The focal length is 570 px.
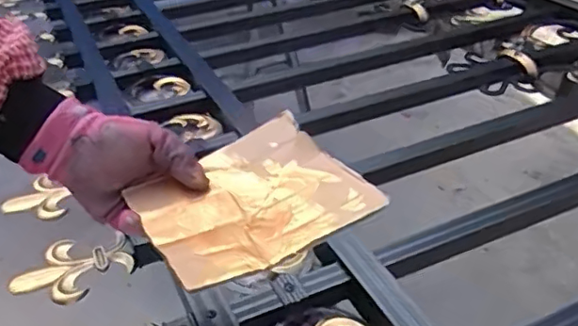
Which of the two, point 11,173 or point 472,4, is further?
point 11,173

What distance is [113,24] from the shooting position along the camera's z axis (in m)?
1.073

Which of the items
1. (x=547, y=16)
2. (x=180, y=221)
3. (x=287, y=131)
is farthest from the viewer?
(x=547, y=16)

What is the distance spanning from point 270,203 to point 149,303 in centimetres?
114.6

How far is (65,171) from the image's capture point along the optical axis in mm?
421

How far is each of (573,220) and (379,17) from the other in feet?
3.284

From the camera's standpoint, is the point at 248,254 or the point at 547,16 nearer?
the point at 248,254

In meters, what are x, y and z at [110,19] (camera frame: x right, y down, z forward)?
(-0.337, -0.271, 1.083)

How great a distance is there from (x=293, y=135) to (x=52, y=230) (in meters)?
1.423

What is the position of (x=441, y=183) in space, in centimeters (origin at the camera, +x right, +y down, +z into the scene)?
(47.4, 6.3, 178.8)

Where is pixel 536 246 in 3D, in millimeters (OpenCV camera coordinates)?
(673, 227, 1561)

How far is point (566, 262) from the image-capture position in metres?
1.550

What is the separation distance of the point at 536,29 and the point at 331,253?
2.170 feet

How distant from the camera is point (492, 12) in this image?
3.533ft

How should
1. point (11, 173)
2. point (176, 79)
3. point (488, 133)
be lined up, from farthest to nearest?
1. point (11, 173)
2. point (176, 79)
3. point (488, 133)

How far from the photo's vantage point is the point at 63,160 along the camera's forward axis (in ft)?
1.369

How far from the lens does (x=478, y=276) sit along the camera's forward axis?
164.7 centimetres

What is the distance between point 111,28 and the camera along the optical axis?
1.069 m

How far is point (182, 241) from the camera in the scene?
0.380 meters

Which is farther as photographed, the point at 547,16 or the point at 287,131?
the point at 547,16

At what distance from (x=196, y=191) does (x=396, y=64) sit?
0.719 m

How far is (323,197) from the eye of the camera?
414 mm

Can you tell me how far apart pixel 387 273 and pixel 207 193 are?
0.615ft
